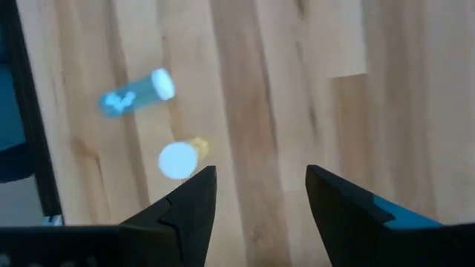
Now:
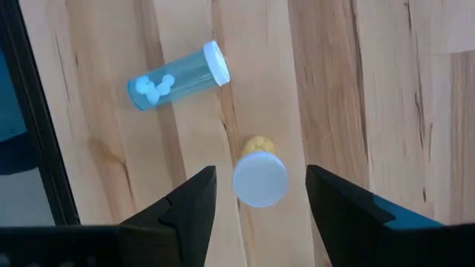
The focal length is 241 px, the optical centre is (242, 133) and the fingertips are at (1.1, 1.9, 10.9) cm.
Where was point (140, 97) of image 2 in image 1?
[109, 108]
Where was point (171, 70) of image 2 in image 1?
[133, 87]
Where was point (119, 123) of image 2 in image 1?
[94, 127]
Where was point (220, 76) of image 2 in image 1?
[165, 93]
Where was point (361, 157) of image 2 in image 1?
[272, 150]
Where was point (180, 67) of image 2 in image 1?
[138, 86]
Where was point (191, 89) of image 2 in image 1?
[147, 101]
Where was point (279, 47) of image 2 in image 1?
[210, 72]
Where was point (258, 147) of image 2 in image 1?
[196, 145]
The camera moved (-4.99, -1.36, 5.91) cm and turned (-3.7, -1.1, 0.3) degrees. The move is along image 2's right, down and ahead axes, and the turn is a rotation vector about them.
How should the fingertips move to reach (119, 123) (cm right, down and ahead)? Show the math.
Same point in image 1: (94, 127)
Lens distortion: small, but the point shifts too little to triangulate reliably
Depth ≈ 17.5 cm
Right of the camera = (x − centre x) × depth ÷ focal length = (119 − 242) × 17.5 ÷ 241 = -8.9 cm
Down from the camera = (y − centre y) × depth ÷ focal length = (123 − 133) × 17.5 ÷ 241 = -0.7 cm
Offset = (right, down, depth) − fingertips = (-8.9, -0.7, 17.5) − (1.1, 1.9, 10.9) = (-10.0, -2.6, 6.6) cm
Would the fingertips close on that exact spot? no
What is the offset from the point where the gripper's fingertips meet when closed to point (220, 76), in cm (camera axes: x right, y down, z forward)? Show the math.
Same point in image 1: (165, 93)
Lens distortion: small
With the camera's turn undone = (165, 93) rotated by (3.7, 1.1, -0.3) degrees = (169, 77)
Disparity in x = 169 − 220 = -51 px
Pixels from centre = 169 − 242 = -73 px
Depth = (focal length × move right − pixels from centre × move ahead) ÷ disparity = (241 × (-4.99) − (-73) × 5.91) ÷ (-51) = (-1202.59 − (-431.43)) ÷ (-51) = -771.16 ÷ (-51) = 15.1 cm
Right of the camera = (x − centre x) × depth ÷ focal length = (220 − 242) × 15.1 ÷ 241 = -1.4 cm
Down from the camera = (y − centre y) × depth ÷ focal length = (76 − 133) × 15.1 ÷ 241 = -3.6 cm
Offset = (right, down, depth) − fingertips = (-1.4, -3.6, 15.1) − (1.1, 1.9, 10.9) = (-2.5, -5.5, 4.2) cm
Would the fingertips close on that exact spot? no
